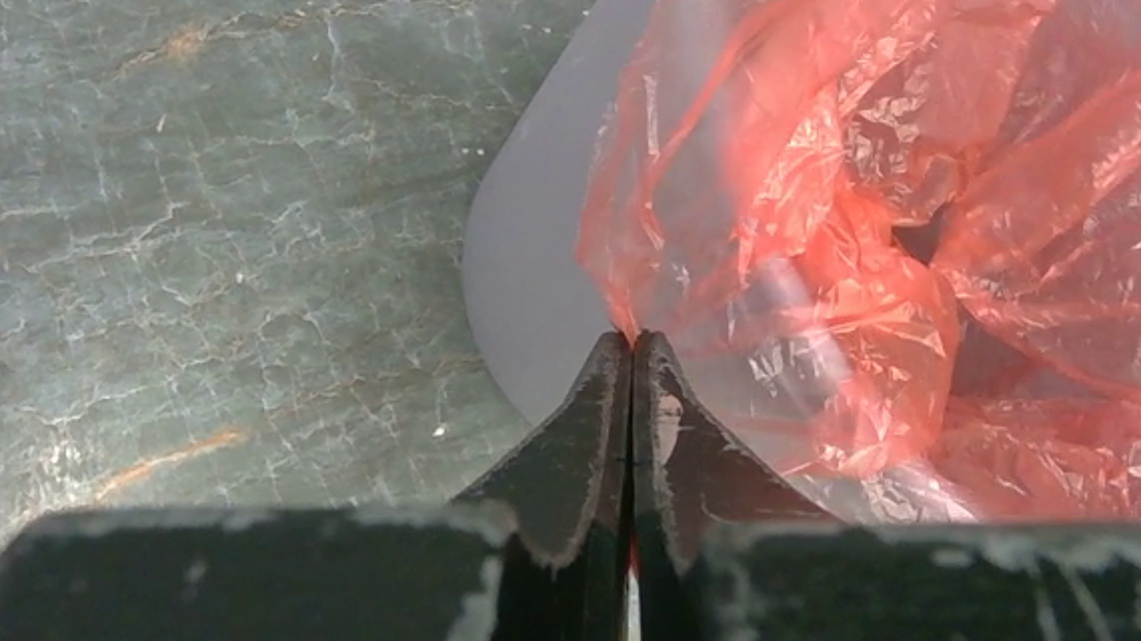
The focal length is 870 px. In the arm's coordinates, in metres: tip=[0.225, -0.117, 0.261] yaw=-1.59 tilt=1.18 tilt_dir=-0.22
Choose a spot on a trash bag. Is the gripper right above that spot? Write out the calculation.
Trash bag: at (1033, 293)
Spot straight below the gripper: (389, 423)
Error right in the picture ≈ 0.129 m
Error up in the picture ≈ 0.024 m
Picture right, in the arm's axes = (cos(yaw), sin(yaw)) = (cos(-1.59), sin(-1.59)) = (-0.019, -1.000)
Picture up, in the arm's axes = (-sin(yaw), cos(yaw)) = (1.000, -0.019)
Move = error right · picture right + error up · picture up = 0.129 · (-0.019, -1.000) + 0.024 · (1.000, -0.019) = (0.022, -0.129) m
Goal = tip + move = (0.225, -0.117) + (0.022, -0.129) = (0.247, -0.246) m
Length of the move = √(0.022² + (-0.129)²) = 0.131 m
Lined up (within 0.02 m)? 0.131 ≥ 0.02, so no
